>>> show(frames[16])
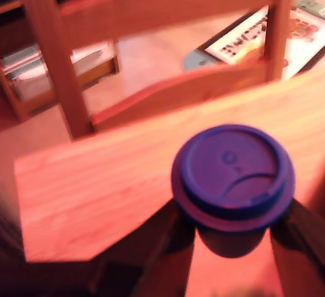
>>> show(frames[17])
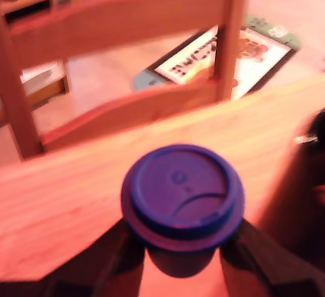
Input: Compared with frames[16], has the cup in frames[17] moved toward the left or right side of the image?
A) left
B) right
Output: A
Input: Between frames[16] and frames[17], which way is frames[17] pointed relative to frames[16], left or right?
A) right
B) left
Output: A
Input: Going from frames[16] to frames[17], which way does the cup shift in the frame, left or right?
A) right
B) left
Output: B
